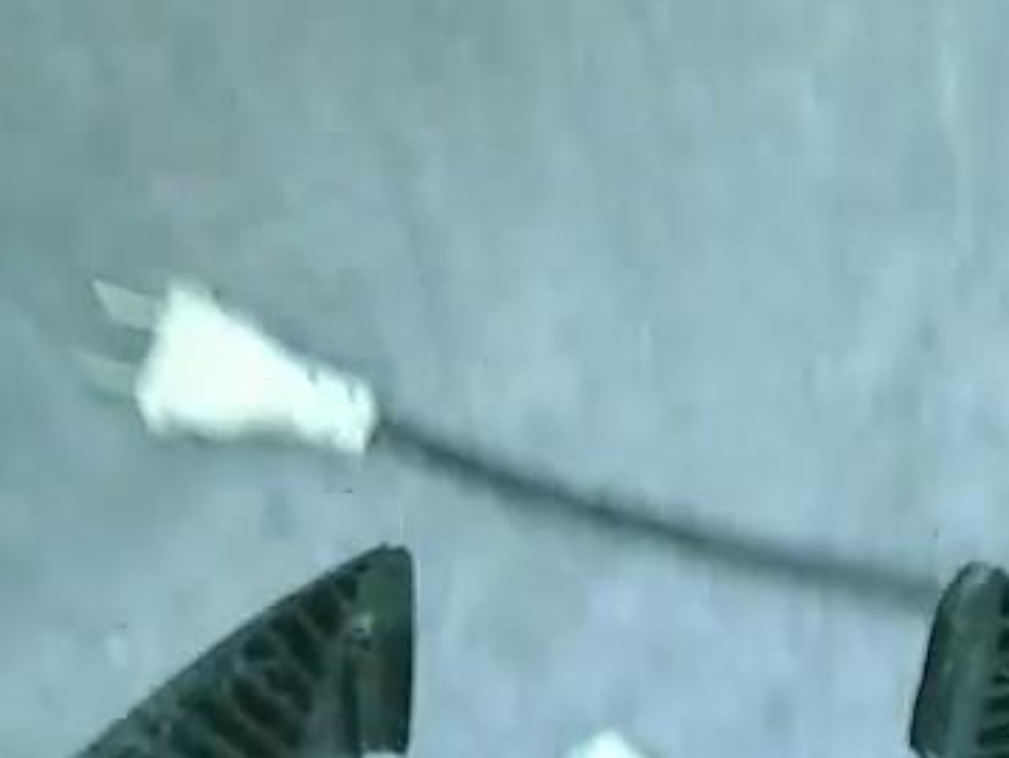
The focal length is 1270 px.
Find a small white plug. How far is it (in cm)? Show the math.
Location: (215, 379)
Edges: (227, 439), (240, 313)
Apparent size = sqrt((240 - 227)^2 + (439 - 313)^2) = 127 px
Actual size: about 2.3 cm
Depth = focal length * actual size / apparent size = 1270 * 2.3 / 127 = 23.0 cm
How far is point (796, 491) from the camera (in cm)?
23.3
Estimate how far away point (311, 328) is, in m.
0.235
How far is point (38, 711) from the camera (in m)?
0.248
